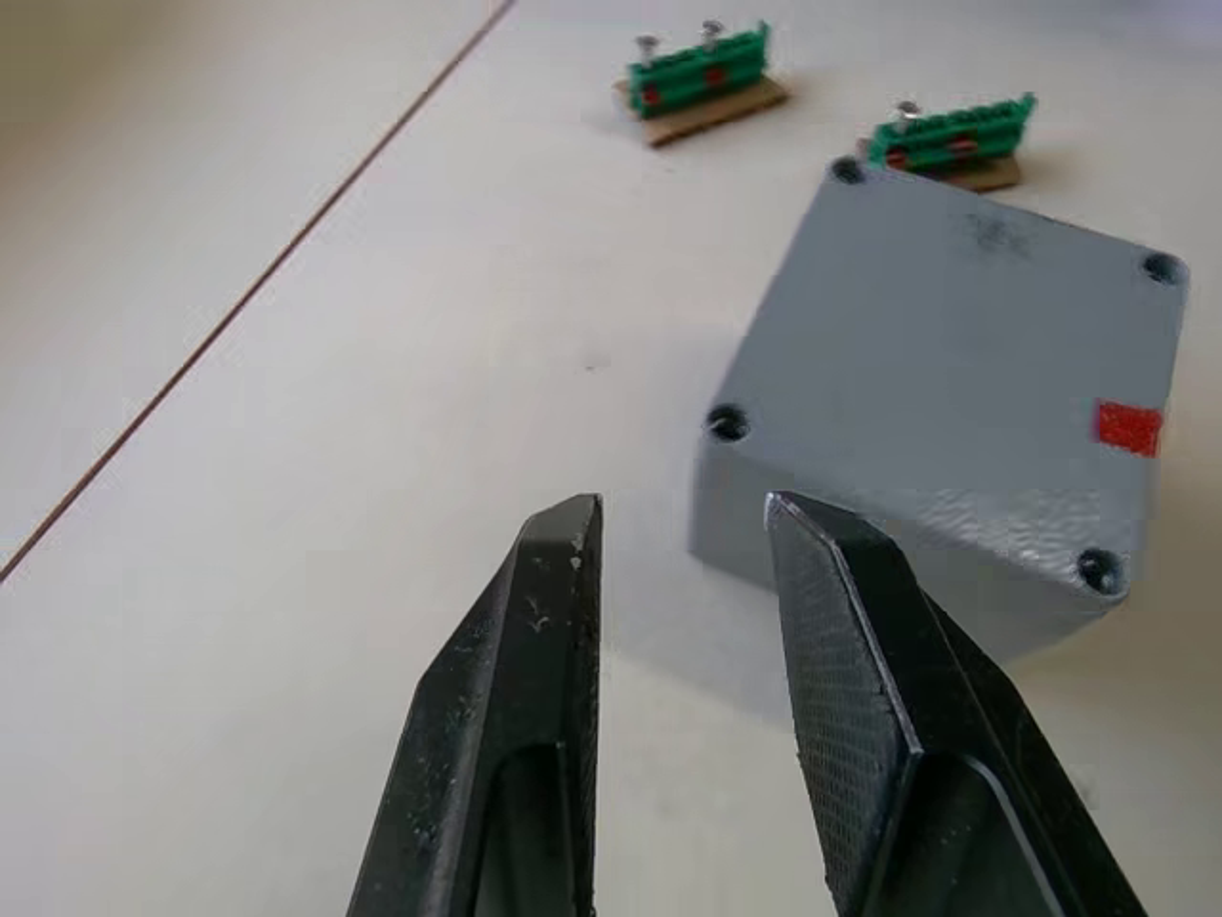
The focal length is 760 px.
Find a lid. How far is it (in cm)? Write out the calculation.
Position in the image: (963, 306)
Edge pixels: (769, 292), (1157, 437)
Size in the image = sqrt((1157 - 769)^2 + (437 - 292)^2) = 414 px
True size ≈ 7.2 cm
Distance = focal length * true size / size in the image = 760 * 7.2 / 414 = 13.2 cm
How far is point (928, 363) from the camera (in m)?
0.137
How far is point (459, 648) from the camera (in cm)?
7.0
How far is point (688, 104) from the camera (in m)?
0.244
